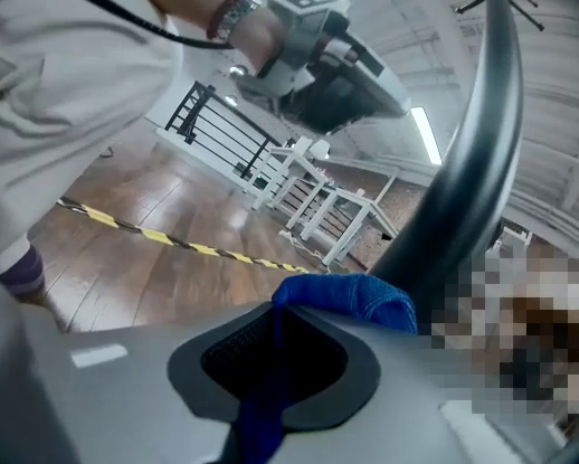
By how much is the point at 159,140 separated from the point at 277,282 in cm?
221.3

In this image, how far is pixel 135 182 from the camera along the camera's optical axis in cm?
56.7

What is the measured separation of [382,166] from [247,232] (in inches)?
180.53

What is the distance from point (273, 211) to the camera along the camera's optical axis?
97.18 inches

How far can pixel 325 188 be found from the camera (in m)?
2.142

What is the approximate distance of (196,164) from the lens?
5.799 ft

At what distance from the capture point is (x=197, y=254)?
52.4cm

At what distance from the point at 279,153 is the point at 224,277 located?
1754 mm

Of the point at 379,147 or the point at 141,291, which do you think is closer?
the point at 141,291

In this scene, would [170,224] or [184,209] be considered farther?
[184,209]

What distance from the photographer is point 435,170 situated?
2.847 m

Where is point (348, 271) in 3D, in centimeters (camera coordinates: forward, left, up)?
(220.6, -78.9, -53.1)

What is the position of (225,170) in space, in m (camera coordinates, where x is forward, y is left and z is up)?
(2.465, 1.021, 0.975)

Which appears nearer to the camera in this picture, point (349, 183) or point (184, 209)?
point (184, 209)

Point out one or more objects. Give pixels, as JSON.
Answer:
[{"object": "pole", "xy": [478, 149]}, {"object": "cloth", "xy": [350, 300]}]

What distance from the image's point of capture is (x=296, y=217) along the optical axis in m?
2.037

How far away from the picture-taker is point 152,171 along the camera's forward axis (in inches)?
30.61

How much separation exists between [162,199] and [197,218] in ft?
0.600
